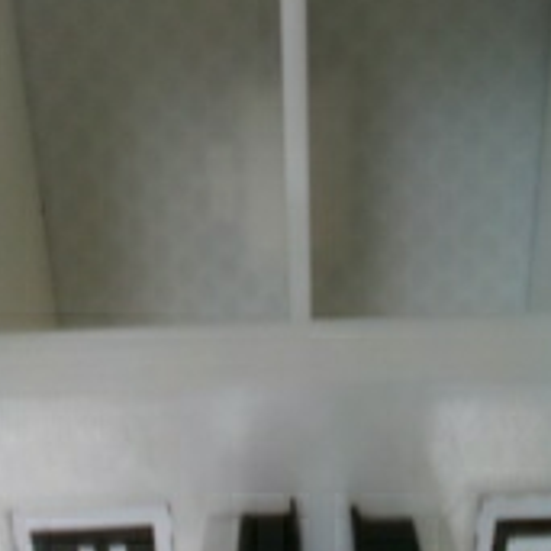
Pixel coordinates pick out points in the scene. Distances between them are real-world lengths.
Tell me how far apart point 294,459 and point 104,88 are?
8.0 cm

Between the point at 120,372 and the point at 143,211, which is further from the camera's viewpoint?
the point at 143,211

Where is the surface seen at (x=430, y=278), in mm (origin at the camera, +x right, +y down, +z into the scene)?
(39, 0, 129)

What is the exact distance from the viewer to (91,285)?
0.438ft

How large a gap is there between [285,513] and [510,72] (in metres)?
0.085

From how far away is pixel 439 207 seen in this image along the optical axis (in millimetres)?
125

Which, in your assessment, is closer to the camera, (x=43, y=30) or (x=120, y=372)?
(x=120, y=372)

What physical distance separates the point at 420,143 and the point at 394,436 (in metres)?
0.066

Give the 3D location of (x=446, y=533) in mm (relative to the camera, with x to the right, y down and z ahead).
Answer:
(23, 20, 69)

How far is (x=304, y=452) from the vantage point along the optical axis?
0.067 metres

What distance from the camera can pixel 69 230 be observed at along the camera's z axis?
0.130 m

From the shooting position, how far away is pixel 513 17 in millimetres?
115

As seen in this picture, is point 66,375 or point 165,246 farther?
point 165,246

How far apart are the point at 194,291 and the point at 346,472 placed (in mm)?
72

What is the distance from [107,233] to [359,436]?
85 millimetres

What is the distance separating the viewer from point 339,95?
0.394ft

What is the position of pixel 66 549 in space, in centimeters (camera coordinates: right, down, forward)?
(-2.9, 2.1, 7.0)

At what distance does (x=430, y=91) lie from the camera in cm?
11.9

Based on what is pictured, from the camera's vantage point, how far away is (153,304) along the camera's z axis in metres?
0.134

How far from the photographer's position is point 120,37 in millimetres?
120
